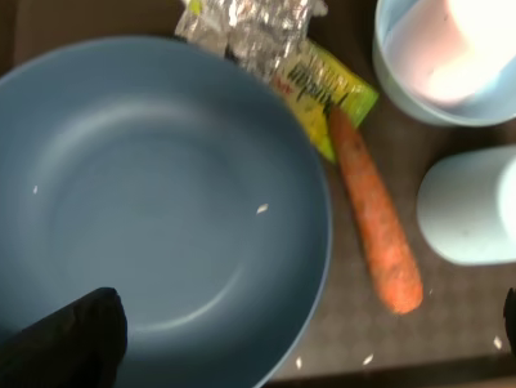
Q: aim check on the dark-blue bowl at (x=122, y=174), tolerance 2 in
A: No
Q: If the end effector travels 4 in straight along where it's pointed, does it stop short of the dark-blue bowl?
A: Yes
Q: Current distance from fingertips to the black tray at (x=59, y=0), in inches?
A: Straight-line range from the fingertips to the black tray at (x=59, y=0): 10.8 in.
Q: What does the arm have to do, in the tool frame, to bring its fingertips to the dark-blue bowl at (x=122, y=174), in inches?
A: The TCP reaches the dark-blue bowl at (x=122, y=174) after a tool-frame translation of 4.6 in left, 1.9 in down and 6.1 in forward.
